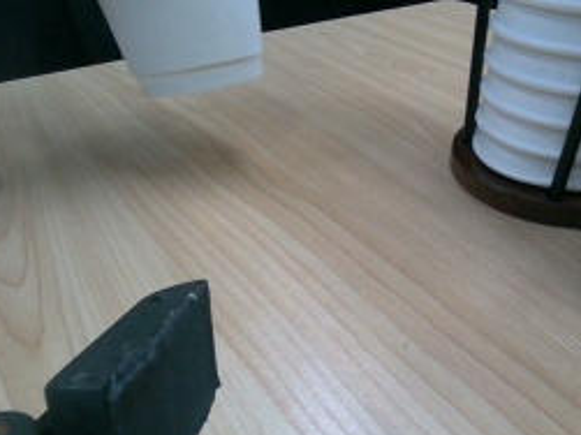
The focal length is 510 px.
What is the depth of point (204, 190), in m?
0.257
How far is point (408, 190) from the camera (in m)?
0.258
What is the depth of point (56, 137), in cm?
30.4
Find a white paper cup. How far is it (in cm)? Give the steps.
Location: (188, 40)
Edges: (121, 48), (260, 48)
Span in pixels = 260 - 121 = 139 px
Real span ≈ 6.4 cm
Distance from the camera = focal length * real span / span in pixels = 510 * 6.4 / 139 = 23.5 cm
